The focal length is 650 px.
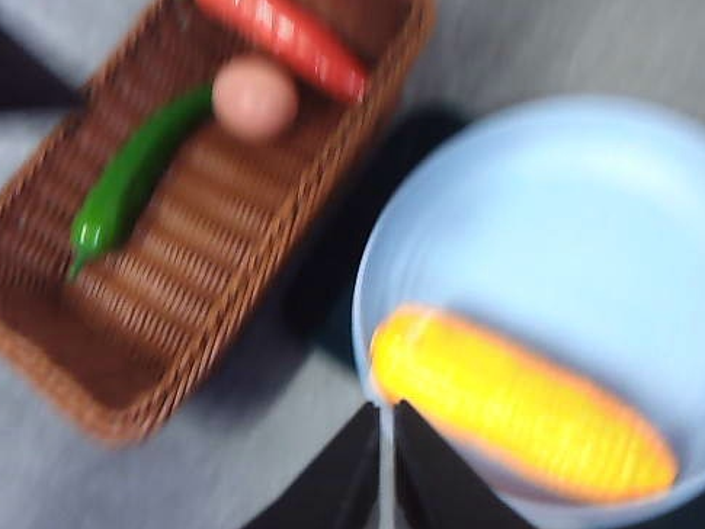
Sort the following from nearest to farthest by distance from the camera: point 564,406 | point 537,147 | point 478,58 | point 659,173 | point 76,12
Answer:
point 564,406 < point 659,173 < point 537,147 < point 478,58 < point 76,12

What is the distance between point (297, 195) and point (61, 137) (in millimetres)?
178

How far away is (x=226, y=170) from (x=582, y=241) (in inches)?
8.86

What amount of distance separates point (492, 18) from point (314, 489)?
0.398 m

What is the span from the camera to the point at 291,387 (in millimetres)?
361

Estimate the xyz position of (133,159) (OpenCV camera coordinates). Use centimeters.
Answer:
(-13.6, -6.5, 41.4)

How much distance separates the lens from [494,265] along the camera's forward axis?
0.346 m

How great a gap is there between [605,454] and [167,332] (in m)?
0.247

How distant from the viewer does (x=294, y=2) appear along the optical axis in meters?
0.427

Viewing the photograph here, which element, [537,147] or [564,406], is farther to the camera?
[537,147]

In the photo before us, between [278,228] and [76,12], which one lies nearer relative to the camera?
[278,228]

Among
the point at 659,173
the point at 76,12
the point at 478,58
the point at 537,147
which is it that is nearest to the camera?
the point at 659,173

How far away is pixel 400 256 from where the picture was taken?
13.92 inches

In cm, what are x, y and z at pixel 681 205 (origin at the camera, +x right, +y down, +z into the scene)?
(16.0, -2.9, 31.3)

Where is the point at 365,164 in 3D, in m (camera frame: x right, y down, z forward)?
(0.008, -0.062, 0.404)

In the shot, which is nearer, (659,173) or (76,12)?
(659,173)

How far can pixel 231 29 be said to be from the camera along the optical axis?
0.471 m

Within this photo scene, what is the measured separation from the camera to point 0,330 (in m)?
0.361

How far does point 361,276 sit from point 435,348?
0.065 meters

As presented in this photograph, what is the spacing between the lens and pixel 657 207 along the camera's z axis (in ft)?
1.052

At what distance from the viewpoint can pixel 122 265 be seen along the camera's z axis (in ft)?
1.379

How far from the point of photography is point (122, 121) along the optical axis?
1.434ft

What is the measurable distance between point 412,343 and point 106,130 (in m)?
0.259
